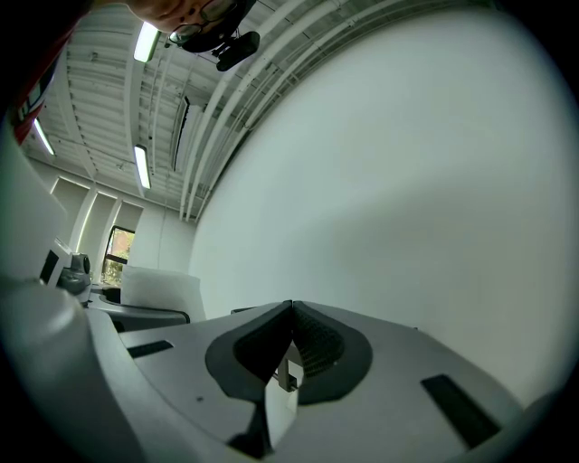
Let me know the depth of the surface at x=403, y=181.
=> 16.3 cm.
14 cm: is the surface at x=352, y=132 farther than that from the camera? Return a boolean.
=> True
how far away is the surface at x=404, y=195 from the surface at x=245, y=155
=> 127.2 cm.
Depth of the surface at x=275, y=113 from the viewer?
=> 88.1 cm.
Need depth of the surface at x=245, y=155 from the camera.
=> 109.9 cm.
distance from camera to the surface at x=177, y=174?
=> 228.4 cm.
